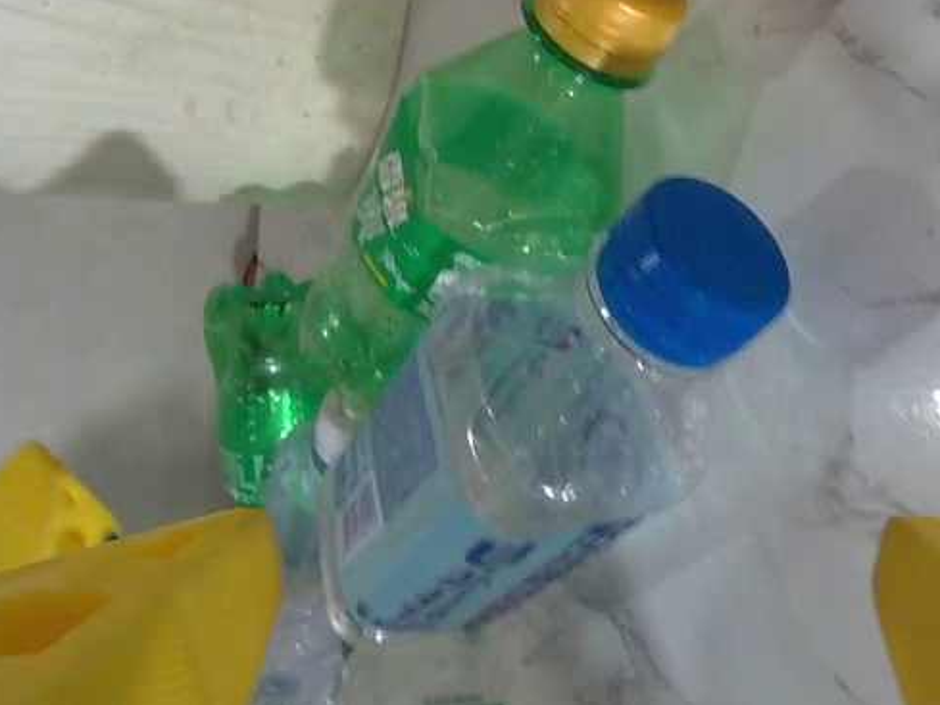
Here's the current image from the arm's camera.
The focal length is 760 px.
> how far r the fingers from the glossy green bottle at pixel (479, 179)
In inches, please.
3.7 inches
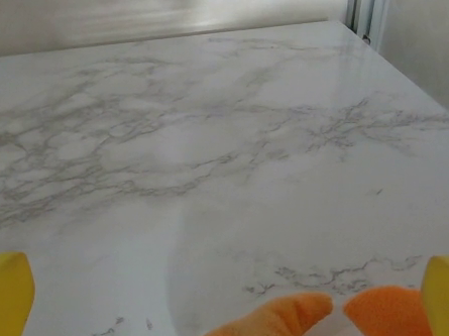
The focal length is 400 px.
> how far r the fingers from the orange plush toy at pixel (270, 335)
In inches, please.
3.4 inches
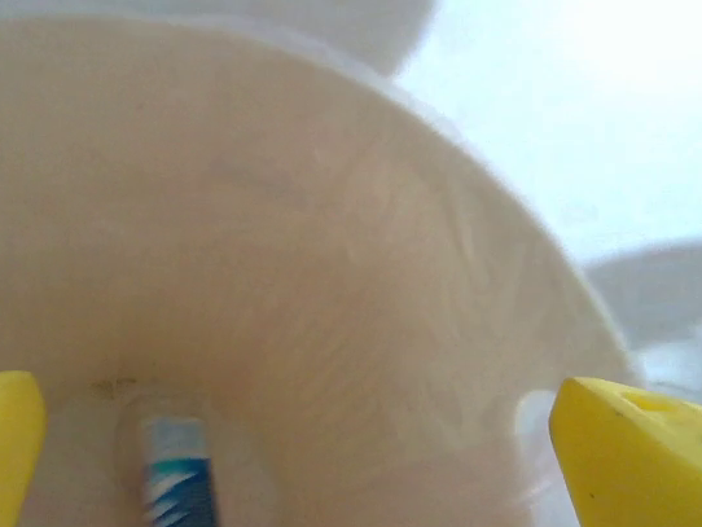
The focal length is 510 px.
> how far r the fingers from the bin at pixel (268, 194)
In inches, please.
6.0 inches
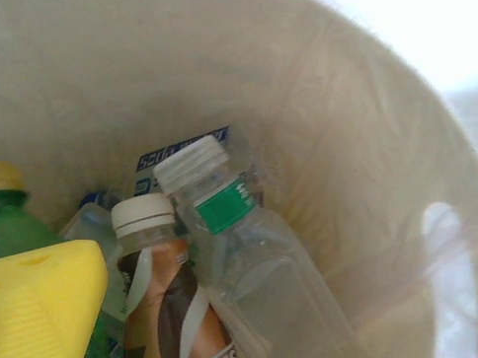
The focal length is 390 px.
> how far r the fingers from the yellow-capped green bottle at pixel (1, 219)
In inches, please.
6.5 inches
